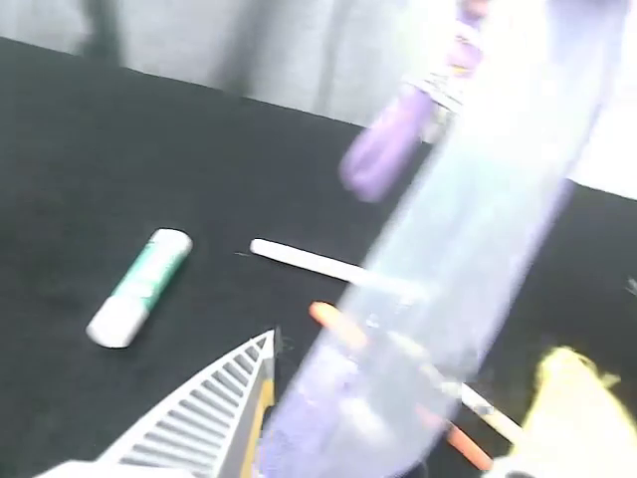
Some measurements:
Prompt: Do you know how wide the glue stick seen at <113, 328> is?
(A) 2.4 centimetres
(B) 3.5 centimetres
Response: A

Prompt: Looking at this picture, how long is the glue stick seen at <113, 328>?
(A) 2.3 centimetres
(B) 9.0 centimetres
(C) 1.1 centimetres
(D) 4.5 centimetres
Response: B

